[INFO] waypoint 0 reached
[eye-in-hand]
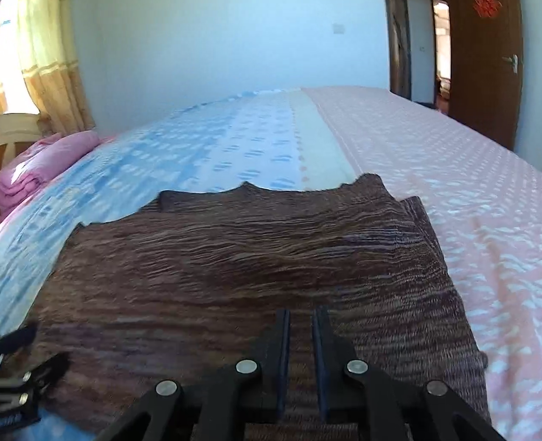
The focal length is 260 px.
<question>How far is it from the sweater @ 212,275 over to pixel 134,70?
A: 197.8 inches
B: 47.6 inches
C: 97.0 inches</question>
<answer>C</answer>
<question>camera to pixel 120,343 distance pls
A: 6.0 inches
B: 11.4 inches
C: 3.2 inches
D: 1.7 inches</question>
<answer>A</answer>
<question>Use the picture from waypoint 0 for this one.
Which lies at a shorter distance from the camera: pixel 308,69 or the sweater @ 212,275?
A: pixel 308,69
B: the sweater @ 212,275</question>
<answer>B</answer>
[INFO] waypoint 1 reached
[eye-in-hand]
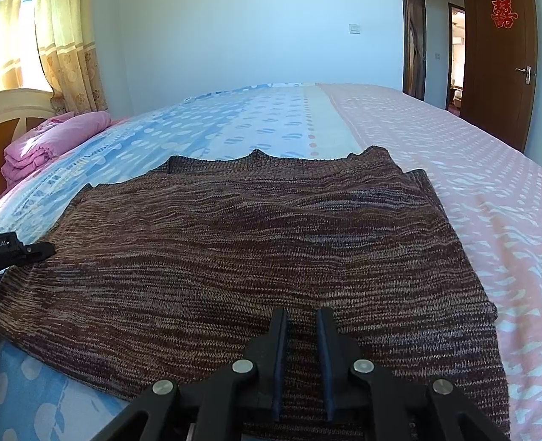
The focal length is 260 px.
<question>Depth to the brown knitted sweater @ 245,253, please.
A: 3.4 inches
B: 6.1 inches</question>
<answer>B</answer>
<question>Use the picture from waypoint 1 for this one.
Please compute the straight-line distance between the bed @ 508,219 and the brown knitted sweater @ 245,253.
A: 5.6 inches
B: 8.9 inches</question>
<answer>B</answer>
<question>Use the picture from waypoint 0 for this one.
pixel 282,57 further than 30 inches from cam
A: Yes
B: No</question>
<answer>A</answer>
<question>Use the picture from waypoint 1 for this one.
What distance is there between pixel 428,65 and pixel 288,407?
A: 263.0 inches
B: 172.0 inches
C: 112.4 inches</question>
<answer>B</answer>
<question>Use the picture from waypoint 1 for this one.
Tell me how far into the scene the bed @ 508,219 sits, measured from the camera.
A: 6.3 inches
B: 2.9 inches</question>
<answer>A</answer>
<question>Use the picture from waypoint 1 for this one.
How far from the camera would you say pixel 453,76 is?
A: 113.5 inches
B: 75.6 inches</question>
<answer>A</answer>
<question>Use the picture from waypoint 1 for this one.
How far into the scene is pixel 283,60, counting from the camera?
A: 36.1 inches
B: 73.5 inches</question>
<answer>B</answer>
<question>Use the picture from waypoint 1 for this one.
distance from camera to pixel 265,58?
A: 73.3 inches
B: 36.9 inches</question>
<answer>A</answer>
